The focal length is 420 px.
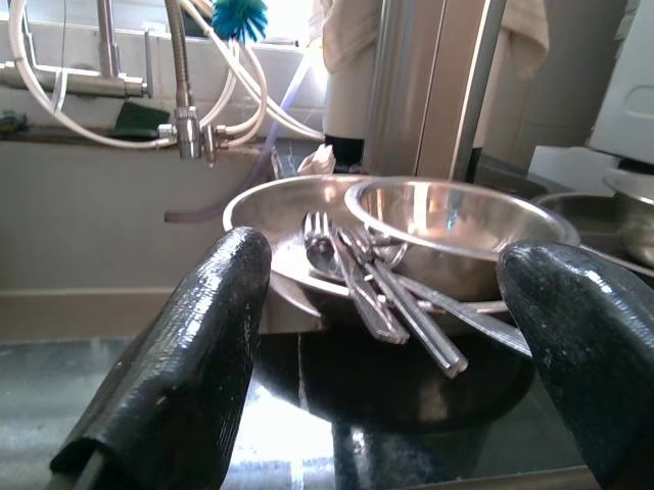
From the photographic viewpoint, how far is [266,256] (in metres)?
0.09

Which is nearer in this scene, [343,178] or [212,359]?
[212,359]

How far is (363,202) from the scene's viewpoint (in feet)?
0.78

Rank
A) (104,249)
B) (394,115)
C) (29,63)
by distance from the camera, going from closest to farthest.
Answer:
(394,115) < (29,63) < (104,249)

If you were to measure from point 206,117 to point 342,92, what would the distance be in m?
0.19

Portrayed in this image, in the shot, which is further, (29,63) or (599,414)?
(29,63)

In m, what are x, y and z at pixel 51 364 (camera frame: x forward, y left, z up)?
(0.142, 0.096, -0.045)

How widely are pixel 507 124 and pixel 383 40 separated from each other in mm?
367

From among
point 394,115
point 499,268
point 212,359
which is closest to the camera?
point 212,359

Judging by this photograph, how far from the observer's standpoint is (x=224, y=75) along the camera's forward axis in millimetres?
559

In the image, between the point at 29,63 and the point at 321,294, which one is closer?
the point at 321,294

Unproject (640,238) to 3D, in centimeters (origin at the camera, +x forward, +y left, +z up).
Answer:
(26.6, -20.1, -0.2)

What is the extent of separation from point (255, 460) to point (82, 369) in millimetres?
70

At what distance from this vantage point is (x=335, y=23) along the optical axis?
1.420ft

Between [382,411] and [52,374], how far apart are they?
0.11m

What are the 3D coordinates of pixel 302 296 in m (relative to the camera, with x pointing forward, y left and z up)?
(0.178, 0.011, -0.026)

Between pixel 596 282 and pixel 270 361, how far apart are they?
0.389ft

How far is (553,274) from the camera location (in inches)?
3.13

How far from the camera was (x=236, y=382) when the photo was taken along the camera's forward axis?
7.1cm

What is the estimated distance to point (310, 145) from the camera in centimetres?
55.2

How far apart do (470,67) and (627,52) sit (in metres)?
0.26

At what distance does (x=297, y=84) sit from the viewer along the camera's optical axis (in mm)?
552

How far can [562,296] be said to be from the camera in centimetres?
7.6
